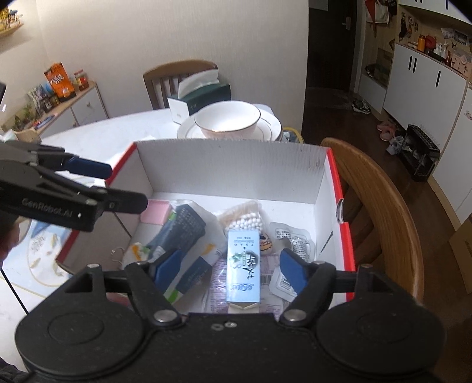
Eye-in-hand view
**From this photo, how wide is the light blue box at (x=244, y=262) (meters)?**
Roughly 0.030 m.

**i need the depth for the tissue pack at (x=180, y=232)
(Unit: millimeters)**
The depth is 194 mm.

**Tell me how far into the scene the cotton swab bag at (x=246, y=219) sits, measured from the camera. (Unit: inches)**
About 10.2 in from the camera.

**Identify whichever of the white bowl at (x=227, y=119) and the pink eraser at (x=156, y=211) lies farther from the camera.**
Farther: the white bowl

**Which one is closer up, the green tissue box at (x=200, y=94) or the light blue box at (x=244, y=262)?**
The closer one is the light blue box.

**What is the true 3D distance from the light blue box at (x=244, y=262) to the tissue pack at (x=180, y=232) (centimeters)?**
Around 6.4 cm.

